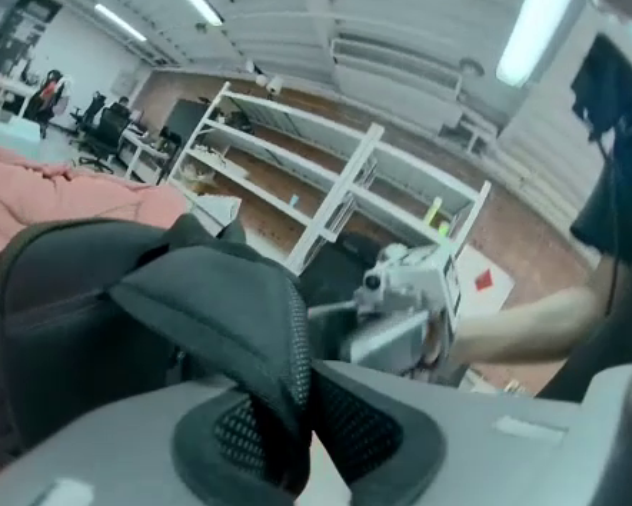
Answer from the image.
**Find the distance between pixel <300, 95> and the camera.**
2.59 m

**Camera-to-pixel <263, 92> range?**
2.70 m

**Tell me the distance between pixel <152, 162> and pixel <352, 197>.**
3.67 m

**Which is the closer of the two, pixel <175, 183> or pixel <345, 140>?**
pixel <345, 140>

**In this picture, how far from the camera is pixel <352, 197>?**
2.12 m

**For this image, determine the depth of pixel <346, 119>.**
2.41 m

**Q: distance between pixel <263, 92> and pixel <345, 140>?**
1.85 m

